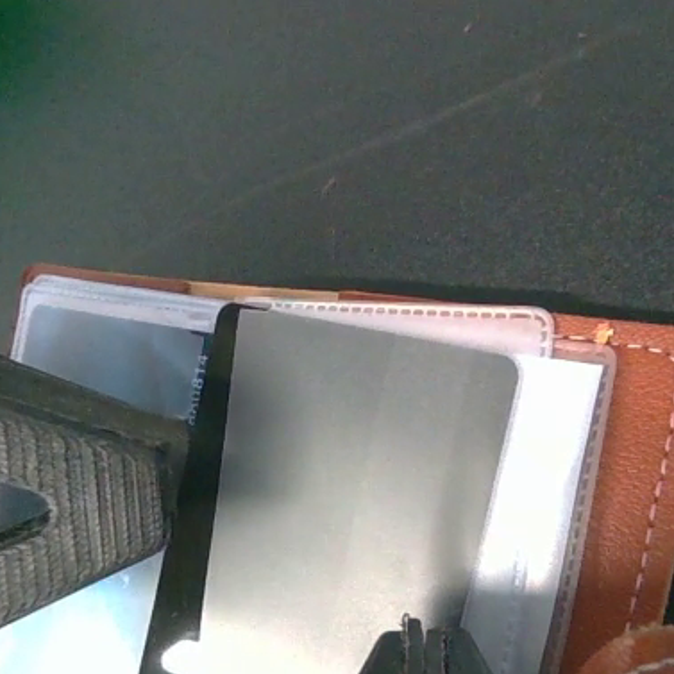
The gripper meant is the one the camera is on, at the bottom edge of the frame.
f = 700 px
Query: Should you shift left or right to be lined up with the brown card holder @ [630, 521]?
A) left
B) right
Result: B)
Query: How far does the camera sit from the brown card holder @ [630, 521]?
A) 85 mm
B) 42 mm
Result: A)
